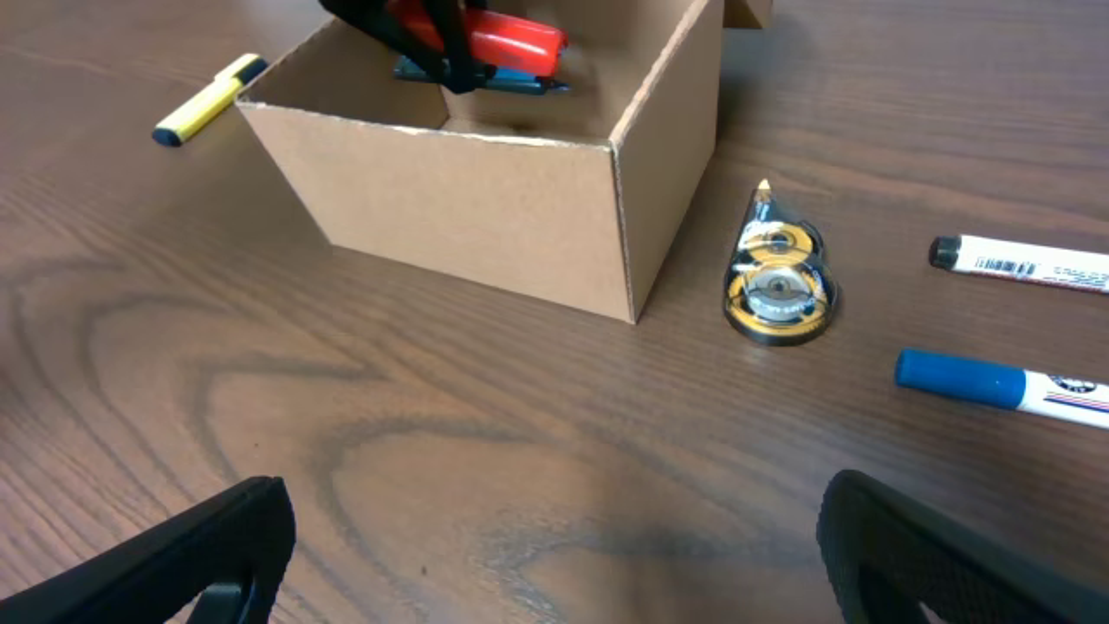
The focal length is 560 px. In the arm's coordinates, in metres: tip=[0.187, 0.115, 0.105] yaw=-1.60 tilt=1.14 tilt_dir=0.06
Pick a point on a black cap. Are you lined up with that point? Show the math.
Black cap: at (945, 245)
Spot straight below the gripper: below the picture
Gap right in the picture ~ 0.154 m
Gap up in the picture ~ 0.144 m
Picture right, in the arm's axes = (cos(yaw), sin(yaw)) = (cos(-1.60), sin(-1.60)) = (-0.029, -1.000)
Picture up, in the arm's axes = (-sin(yaw), cos(yaw)) = (1.000, -0.029)
Move = gap right * picture right + gap up * picture up = 0.154 * (-0.029, -1.000) + 0.144 * (1.000, -0.029) = (0.140, -0.158) m
New position = tip + move = (0.187, 0.115) + (0.140, -0.158) = (0.327, -0.043) m
Length of the move = sqrt(0.140**2 + (-0.158)**2) = 0.211 m
Lined up (within 0.02 m)? 0.211 >= 0.02, so no
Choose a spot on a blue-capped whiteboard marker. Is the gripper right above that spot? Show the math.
Blue-capped whiteboard marker: at (995, 383)
Spot straight below the gripper: below the picture
Gap right in the picture ~ 0.143 m
Gap up in the picture ~ 0.075 m
Picture right, in the arm's axes = (cos(yaw), sin(yaw)) = (cos(-1.60), sin(-1.60)) = (-0.029, -1.000)
Picture up, in the arm's axes = (-sin(yaw), cos(yaw)) = (1.000, -0.029)
Move = gap right * picture right + gap up * picture up = 0.143 * (-0.029, -1.000) + 0.075 * (1.000, -0.029) = (0.071, -0.145) m
New position = tip + move = (0.187, 0.115) + (0.071, -0.145) = (0.258, -0.030) m
Length of the move = sqrt(0.071**2 + (-0.145)**2) = 0.161 m
Lined up (within 0.02 m)? 0.161 >= 0.02, so no
